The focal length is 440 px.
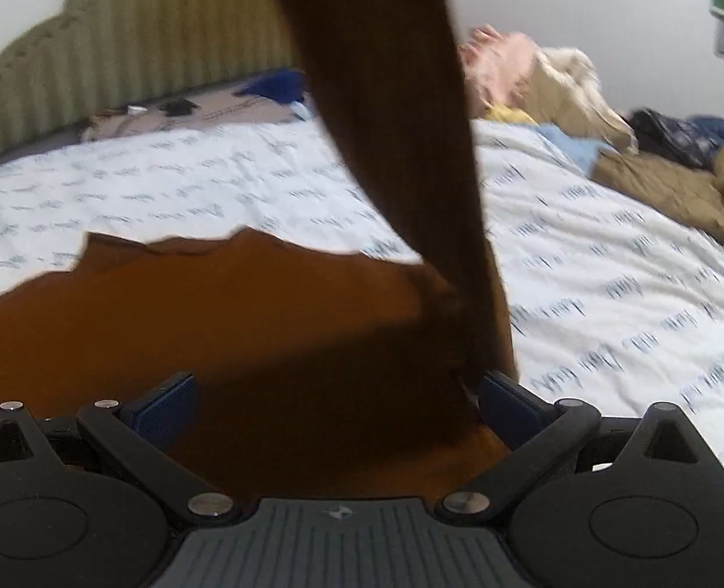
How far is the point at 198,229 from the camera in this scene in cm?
41.6

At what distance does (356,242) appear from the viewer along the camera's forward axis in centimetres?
41.1

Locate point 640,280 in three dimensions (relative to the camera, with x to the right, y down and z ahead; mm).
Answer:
(270, -9, 362)

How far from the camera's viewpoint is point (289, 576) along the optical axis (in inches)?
1.84

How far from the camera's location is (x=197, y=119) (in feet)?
3.168

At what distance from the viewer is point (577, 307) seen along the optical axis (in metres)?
0.338

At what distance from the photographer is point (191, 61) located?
1.188 m

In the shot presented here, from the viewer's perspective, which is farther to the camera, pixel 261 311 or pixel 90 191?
pixel 90 191

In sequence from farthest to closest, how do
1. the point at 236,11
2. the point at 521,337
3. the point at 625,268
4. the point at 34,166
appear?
the point at 236,11 > the point at 34,166 > the point at 625,268 > the point at 521,337

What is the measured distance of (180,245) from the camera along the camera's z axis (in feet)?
1.248

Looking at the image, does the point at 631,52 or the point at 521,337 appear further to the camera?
the point at 631,52

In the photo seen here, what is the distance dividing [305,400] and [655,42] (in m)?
2.217

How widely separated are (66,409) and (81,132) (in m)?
1.096

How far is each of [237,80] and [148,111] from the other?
1.398 feet

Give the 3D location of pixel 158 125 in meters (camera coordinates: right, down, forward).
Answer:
(-0.489, -0.404, 0.918)

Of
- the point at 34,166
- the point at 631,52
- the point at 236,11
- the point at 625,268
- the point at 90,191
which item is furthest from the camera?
the point at 631,52

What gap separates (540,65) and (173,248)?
86.5cm

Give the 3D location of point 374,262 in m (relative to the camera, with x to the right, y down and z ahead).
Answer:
(0.011, -0.027, 0.377)

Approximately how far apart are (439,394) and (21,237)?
1.462 feet

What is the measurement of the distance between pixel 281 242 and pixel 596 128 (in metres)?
0.754

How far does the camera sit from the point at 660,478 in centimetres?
5.8

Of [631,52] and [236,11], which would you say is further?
[631,52]

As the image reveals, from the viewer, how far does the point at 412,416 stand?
0.249 meters
